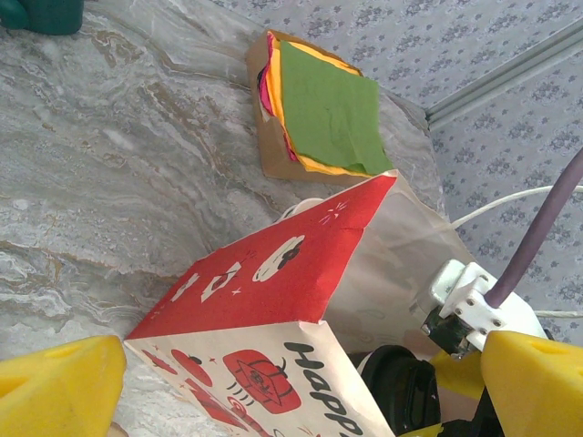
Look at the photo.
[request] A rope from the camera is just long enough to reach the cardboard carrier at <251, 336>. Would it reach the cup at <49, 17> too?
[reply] no
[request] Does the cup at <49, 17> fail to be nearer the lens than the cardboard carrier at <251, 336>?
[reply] yes
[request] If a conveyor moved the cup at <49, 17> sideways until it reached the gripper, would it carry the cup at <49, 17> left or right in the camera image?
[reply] right
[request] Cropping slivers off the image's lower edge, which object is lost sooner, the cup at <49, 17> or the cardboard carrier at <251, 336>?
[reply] the cardboard carrier
